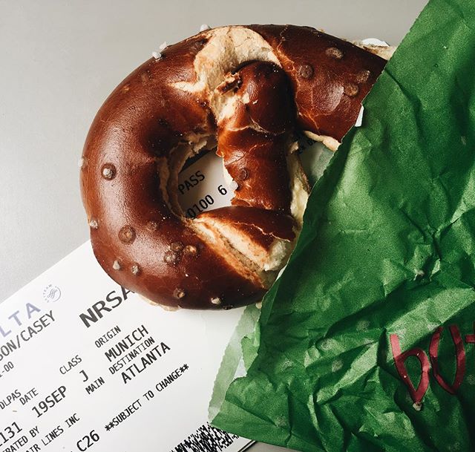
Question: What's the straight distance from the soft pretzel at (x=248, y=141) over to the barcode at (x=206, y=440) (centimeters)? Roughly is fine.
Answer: About 10 cm

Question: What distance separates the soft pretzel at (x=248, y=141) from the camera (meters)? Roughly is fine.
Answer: About 0.26 m

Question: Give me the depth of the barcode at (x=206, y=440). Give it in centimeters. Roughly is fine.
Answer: About 28 cm

